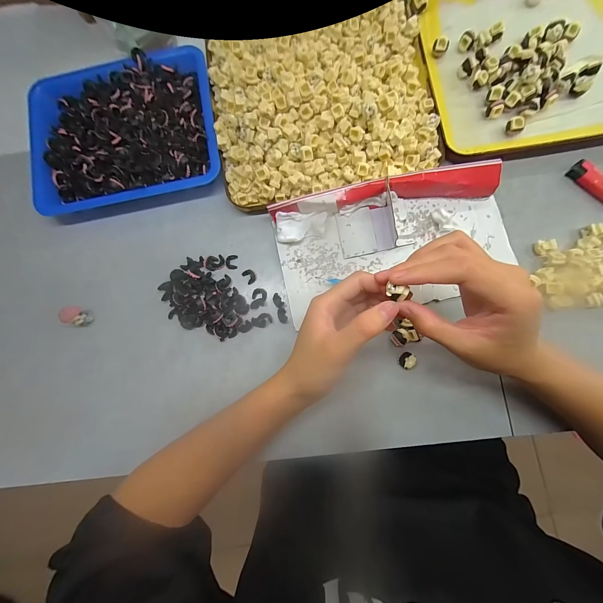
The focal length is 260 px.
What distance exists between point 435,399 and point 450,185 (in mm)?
218

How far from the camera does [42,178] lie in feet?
0.96

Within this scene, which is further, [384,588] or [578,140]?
[578,140]

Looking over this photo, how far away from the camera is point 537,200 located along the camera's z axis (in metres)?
0.27

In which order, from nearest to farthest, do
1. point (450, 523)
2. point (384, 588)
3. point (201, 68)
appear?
point (384, 588), point (450, 523), point (201, 68)

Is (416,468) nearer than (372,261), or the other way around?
(372,261)

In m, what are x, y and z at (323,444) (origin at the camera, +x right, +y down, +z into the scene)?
(0.022, 0.142, 0.254)

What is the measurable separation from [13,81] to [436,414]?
678 mm

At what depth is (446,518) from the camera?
251 mm

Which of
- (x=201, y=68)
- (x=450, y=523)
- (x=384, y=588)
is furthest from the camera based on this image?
(x=201, y=68)

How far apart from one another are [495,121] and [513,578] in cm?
42.2

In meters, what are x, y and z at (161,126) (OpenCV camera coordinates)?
(-0.148, -0.184, 0.270)

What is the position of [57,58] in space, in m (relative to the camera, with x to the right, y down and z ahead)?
(-0.344, -0.343, 0.363)

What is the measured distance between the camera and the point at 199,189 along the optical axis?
30.4 centimetres

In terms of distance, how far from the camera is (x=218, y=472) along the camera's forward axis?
0.738ft

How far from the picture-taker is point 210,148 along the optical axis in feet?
0.92

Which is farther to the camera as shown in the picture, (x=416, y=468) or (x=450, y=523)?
(x=416, y=468)

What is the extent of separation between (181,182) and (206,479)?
0.30 m

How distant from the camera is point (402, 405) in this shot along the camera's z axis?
0.27 meters

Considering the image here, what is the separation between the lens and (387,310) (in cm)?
17.8

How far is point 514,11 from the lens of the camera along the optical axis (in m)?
0.30

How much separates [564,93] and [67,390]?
101.1 cm

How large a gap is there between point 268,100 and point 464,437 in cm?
39.2
